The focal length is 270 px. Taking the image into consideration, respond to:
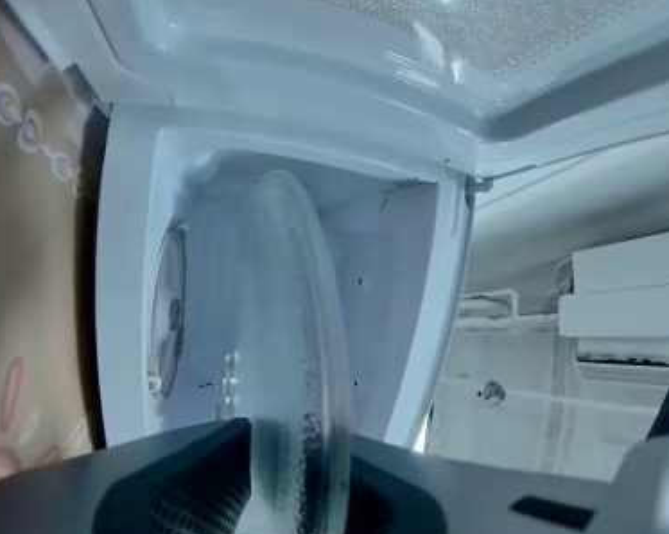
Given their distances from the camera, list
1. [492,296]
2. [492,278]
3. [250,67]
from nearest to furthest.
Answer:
[250,67], [492,296], [492,278]

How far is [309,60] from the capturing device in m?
0.095

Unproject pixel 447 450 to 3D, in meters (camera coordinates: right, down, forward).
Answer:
(1.460, 2.127, 2.857)

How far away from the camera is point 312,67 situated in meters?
0.099

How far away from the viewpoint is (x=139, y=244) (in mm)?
118

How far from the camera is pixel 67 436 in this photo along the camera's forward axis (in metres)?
0.089

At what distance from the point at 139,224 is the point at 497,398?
2412 millimetres

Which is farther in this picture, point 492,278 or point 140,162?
point 492,278

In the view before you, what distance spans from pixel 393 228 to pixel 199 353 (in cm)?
32.3

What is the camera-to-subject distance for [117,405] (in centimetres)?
11.6

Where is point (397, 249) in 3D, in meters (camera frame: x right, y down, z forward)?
(0.050, -0.014, 0.220)

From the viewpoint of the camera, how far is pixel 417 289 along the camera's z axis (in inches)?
7.66

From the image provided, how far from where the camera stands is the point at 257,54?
89 mm

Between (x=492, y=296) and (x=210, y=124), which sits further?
(x=492, y=296)

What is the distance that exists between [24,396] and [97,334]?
0.174 ft

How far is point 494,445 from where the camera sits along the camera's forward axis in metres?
2.384

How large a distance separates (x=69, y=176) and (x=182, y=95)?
0.076 meters
